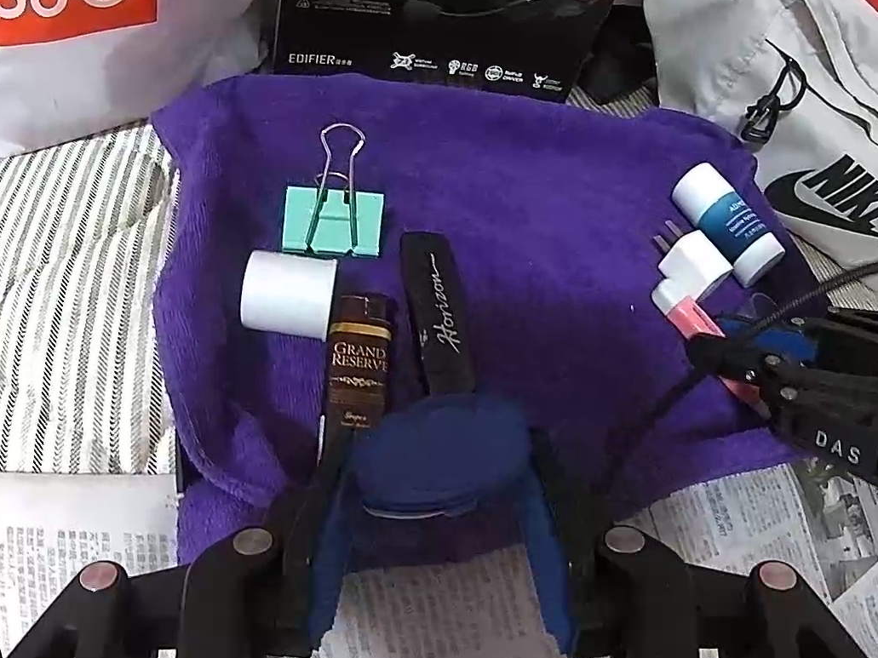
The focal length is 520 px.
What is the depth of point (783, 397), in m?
0.166
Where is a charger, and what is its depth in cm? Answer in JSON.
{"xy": [696, 263], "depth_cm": 24.3}
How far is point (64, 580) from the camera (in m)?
0.120
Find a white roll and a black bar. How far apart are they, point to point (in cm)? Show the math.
White roll: pixel (287, 293), depth ≈ 17.2 cm
Black bar: pixel (440, 314), depth ≈ 20.0 cm
Offset in the image plane ≈ 5.2 cm
Depth offset = 20.0 - 17.2 = 2.8 cm
Total distance = √(offset in the image plane² + depth offset²) = √(5.2² + 2.8²) = 5.9 cm
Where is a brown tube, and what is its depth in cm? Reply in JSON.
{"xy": [359, 369], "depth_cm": 17.9}
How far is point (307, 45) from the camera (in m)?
0.279
